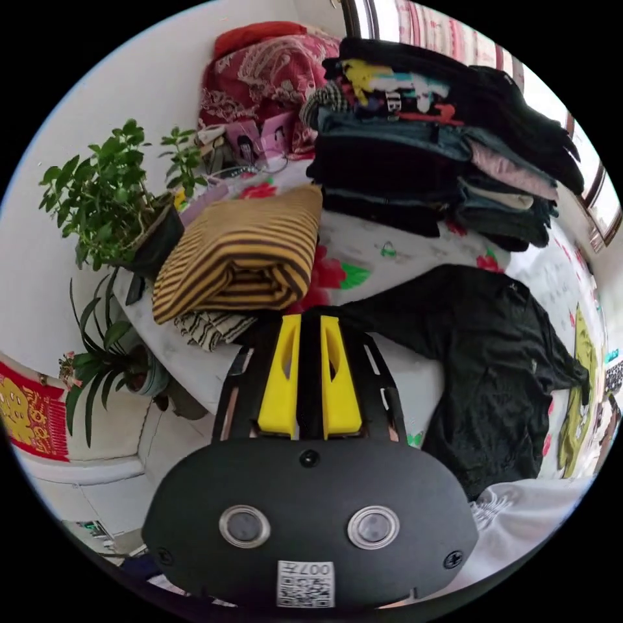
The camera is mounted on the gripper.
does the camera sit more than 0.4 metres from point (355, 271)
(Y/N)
N
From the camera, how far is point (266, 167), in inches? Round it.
22 inches
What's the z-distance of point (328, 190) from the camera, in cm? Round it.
38 centimetres
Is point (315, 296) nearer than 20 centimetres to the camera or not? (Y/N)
N
